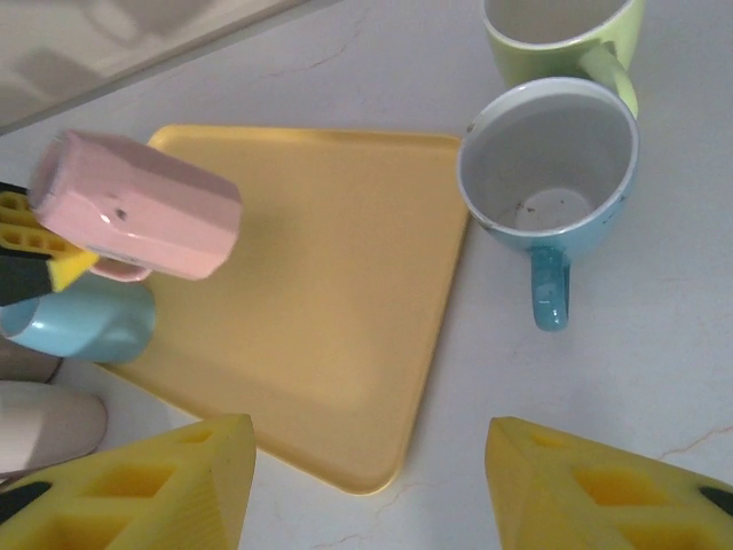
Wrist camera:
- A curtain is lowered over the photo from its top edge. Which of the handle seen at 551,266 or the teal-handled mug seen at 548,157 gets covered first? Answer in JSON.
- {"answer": "the teal-handled mug"}
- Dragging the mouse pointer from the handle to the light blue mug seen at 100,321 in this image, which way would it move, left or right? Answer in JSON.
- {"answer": "left"}
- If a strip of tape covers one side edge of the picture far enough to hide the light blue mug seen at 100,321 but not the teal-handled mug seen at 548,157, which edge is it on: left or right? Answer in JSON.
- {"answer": "left"}
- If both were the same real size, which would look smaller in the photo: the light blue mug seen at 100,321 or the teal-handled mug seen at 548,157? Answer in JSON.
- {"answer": "the light blue mug"}
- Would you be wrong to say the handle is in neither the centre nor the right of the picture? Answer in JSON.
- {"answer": "yes"}
